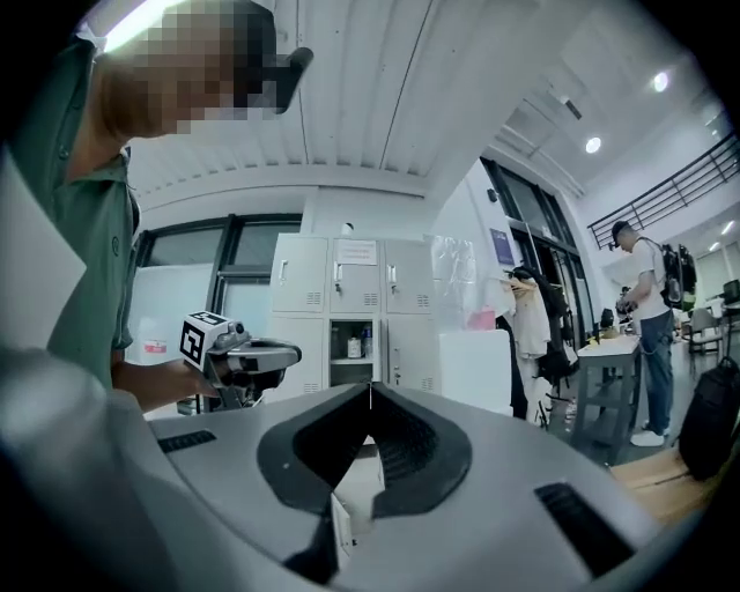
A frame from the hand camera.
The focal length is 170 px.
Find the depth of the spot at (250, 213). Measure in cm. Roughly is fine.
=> About 163 centimeters.
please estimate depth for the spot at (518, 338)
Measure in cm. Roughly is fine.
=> About 131 centimeters.
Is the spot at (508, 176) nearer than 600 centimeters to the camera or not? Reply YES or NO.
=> YES.
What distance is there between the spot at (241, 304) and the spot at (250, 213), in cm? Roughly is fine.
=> About 103 centimeters.
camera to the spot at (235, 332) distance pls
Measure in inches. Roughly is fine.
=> About 10 inches.
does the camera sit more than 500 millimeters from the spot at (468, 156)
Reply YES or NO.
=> YES.
